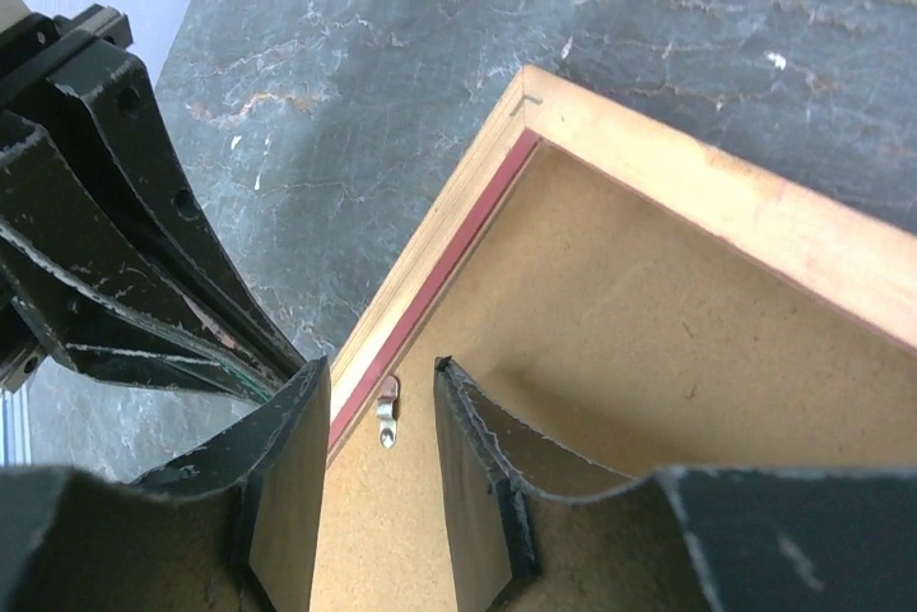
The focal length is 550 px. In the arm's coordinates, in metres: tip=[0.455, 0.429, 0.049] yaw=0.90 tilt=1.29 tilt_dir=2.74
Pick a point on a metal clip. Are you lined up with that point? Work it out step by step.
Metal clip: at (387, 392)
Going straight down, the gripper lands at: (443, 381)
Offset right in the image ~ -0.024 m
Offset up in the image ~ 0.000 m
Image right, in the arm's axes = (cos(yaw), sin(yaw)) = (cos(0.90), sin(0.90)) = (0.622, 0.783)
Image up, in the arm's axes = (-sin(yaw), cos(yaw)) = (-0.783, 0.622)
Move = offset right * image right + offset up * image up = -0.024 * (0.622, 0.783) + 0.000 * (-0.783, 0.622) = (-0.015, -0.019) m
Goal = tip + move = (0.455, 0.429) + (-0.015, -0.019) = (0.440, 0.410) m
Distance to move = sqrt((-0.015)**2 + (-0.019)**2) = 0.024 m
Lined up (within 0.02 m)? 0.024 >= 0.02, so no
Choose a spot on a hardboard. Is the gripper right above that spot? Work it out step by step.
Hardboard: at (673, 357)
Going straight down, the gripper lands at: (443, 381)
Offset right in the image ~ 0.066 m
Offset up in the image ~ -0.003 m
Image right, in the arm's axes = (cos(yaw), sin(yaw)) = (cos(0.90), sin(0.90)) = (0.622, 0.783)
Image up, in the arm's axes = (-sin(yaw), cos(yaw)) = (-0.783, 0.622)
Move = offset right * image right + offset up * image up = 0.066 * (0.622, 0.783) + (-0.003) * (-0.783, 0.622) = (0.043, 0.050) m
Goal = tip + move = (0.455, 0.429) + (0.043, 0.050) = (0.498, 0.479) m
Distance to move = sqrt(0.043**2 + 0.050**2) = 0.066 m
Lined up (within 0.02 m)? 0.066 >= 0.02, so no
